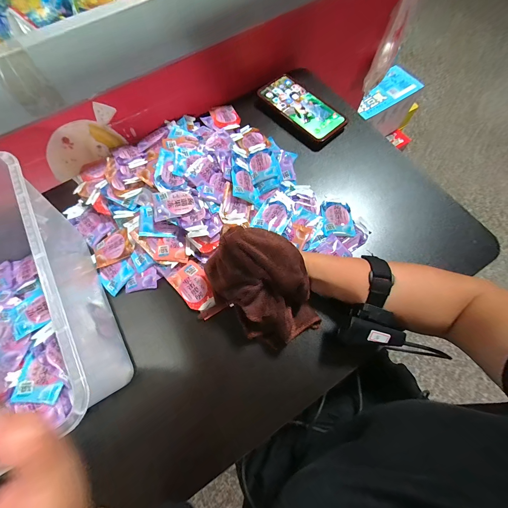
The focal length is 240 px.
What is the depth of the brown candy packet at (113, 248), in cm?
36.7
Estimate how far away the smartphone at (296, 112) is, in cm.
46.2
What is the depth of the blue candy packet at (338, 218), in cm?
38.8
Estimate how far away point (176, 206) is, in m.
0.35
